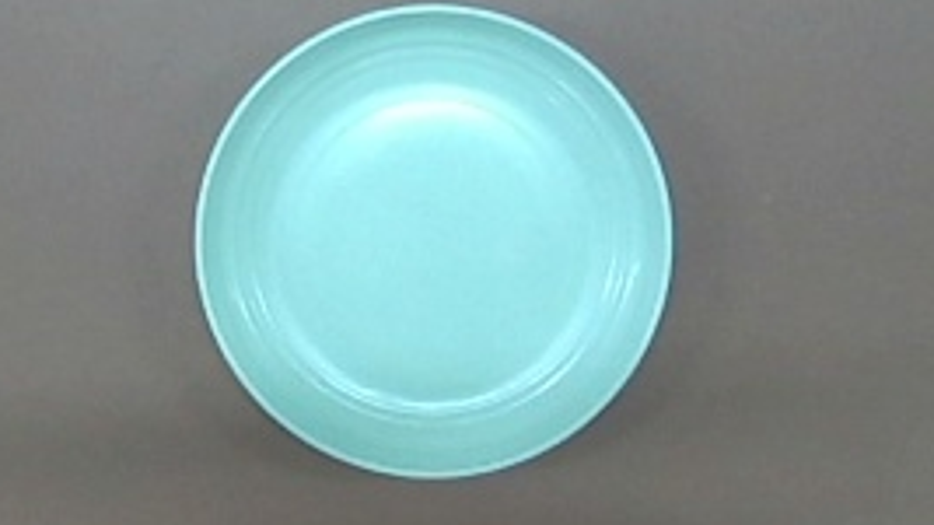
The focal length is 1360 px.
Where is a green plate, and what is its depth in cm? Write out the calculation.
Position in the image: (435, 218)
Endpoints: (197, 241), (669, 241)
Size in the image = 669 − 197 = 472 px
Actual size ≈ 19.5 cm
Depth = focal length × actual size / size in the image = 1360 × 19.5 / 472 = 56.2 cm
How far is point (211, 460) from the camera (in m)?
0.597
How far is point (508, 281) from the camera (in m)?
0.578
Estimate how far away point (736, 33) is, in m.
0.575
